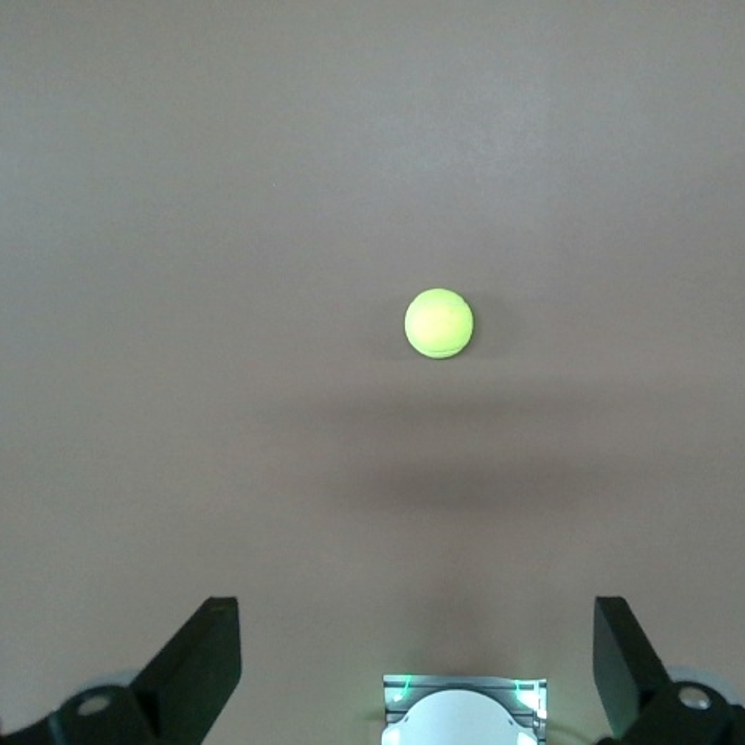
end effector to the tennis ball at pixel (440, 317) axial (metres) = 0.397
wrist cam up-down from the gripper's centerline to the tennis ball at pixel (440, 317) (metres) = up: 0.084
